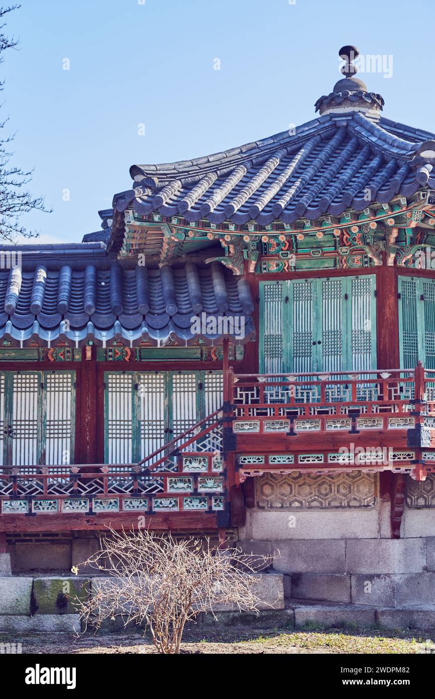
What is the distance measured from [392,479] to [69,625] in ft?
19.3

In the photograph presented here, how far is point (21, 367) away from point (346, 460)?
20.8 feet

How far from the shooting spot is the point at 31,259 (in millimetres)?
21609

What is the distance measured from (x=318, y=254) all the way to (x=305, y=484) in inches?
158

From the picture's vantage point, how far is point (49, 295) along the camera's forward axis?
66.9 ft

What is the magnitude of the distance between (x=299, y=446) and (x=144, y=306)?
140 inches

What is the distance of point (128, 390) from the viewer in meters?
20.8

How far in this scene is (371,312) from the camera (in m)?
19.7

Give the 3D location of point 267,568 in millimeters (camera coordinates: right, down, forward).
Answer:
(861, 3760, 19609)

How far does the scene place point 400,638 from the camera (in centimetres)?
1766

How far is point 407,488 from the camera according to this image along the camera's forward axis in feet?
64.5

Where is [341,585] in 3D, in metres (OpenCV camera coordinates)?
(2.11, 3.99, 19.28)

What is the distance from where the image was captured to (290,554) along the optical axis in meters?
19.6

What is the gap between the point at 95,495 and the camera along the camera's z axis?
1919 centimetres

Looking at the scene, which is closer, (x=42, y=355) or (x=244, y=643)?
(x=244, y=643)

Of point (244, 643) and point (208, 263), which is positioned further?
point (208, 263)

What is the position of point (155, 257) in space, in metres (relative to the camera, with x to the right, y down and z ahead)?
(-1.17, -1.73, 21.42)

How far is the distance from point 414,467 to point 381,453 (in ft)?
1.92

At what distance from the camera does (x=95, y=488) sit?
2025cm

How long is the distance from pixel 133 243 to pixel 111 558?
18.5 feet

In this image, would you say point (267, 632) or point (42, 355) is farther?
point (42, 355)
